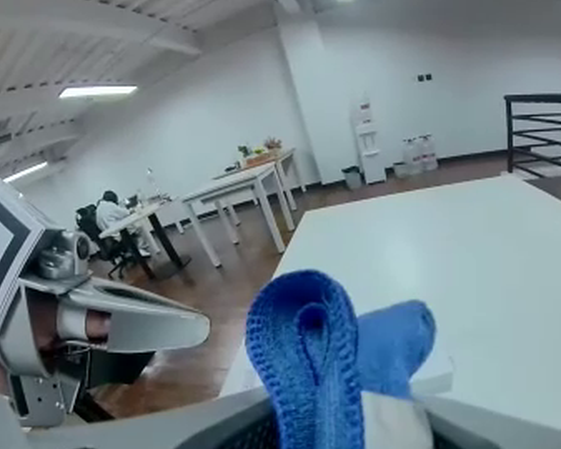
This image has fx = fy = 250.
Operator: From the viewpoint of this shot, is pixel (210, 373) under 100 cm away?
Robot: no
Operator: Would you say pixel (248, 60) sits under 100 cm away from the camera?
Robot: no
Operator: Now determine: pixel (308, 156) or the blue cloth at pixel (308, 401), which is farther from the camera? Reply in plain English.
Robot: Pixel (308, 156) is farther.
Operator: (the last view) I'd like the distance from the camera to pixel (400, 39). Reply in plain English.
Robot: The camera is 260 cm from pixel (400, 39).
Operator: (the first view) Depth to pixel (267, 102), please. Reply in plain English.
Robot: It's about 350 cm away.
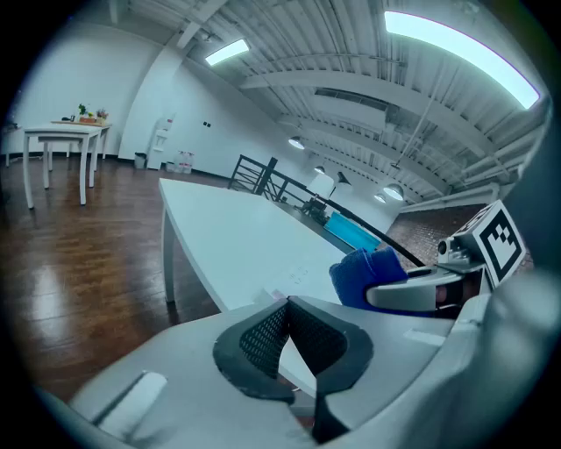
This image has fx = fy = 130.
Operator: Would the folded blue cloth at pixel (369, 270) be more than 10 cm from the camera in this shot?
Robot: yes
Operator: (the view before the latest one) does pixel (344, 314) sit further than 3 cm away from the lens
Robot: yes
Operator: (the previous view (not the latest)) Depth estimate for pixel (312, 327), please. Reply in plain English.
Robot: I'd estimate 9 cm.
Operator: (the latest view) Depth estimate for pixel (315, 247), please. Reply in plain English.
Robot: Somewhere near 49 cm.
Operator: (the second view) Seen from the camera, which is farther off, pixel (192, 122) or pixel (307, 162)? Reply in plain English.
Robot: pixel (307, 162)
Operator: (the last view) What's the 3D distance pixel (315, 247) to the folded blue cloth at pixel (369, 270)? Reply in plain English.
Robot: roughly 36 cm
